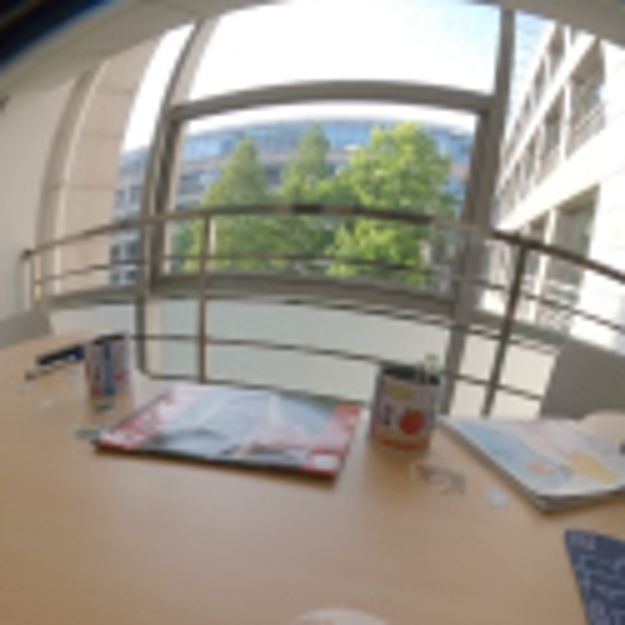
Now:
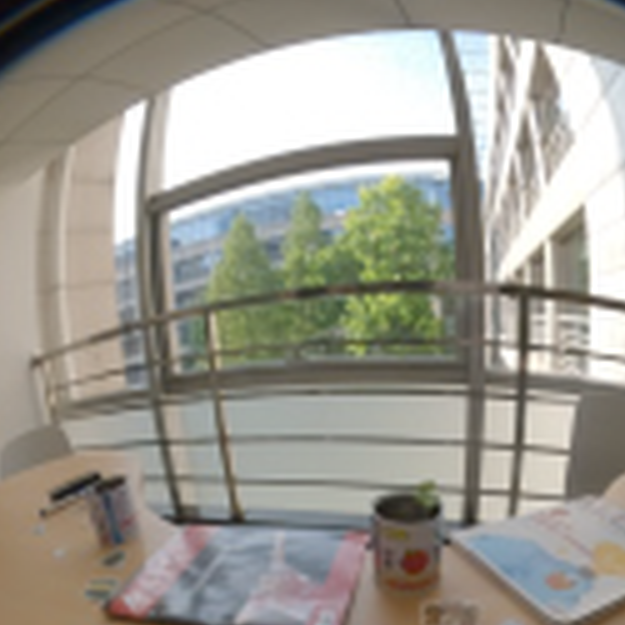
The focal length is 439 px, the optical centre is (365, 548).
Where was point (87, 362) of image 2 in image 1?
[75, 258]
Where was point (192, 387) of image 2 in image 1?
[179, 287]
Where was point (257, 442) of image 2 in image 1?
[234, 345]
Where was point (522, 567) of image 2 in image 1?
[507, 452]
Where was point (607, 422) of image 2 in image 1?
[585, 374]
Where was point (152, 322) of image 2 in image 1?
[151, 221]
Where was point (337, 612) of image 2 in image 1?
[333, 457]
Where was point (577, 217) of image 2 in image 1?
[590, 194]
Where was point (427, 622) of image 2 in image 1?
[418, 478]
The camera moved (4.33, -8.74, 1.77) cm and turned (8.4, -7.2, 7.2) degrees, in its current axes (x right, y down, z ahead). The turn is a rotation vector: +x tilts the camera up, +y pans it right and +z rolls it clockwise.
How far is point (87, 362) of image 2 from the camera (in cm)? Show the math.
Match in image 1: (75, 258)
Lens distortion: too large to triangulate
Depth by eye ≈ 196.9 cm
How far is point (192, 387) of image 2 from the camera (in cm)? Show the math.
Match in image 1: (179, 287)
Lens distortion: too large to triangulate
Depth by eye ≈ 193.1 cm
